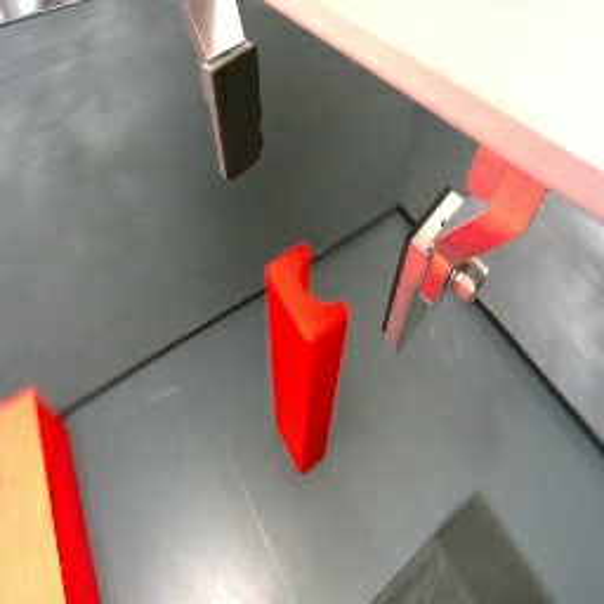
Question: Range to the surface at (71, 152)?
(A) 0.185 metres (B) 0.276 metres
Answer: B

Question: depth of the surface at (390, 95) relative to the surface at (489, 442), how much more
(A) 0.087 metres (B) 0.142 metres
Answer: A

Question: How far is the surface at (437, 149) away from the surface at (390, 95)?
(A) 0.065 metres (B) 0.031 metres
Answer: A

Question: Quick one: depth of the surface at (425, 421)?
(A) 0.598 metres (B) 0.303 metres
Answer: B

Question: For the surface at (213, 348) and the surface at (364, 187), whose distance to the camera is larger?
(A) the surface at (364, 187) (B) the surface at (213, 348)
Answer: A

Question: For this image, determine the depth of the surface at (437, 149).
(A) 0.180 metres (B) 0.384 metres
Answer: B

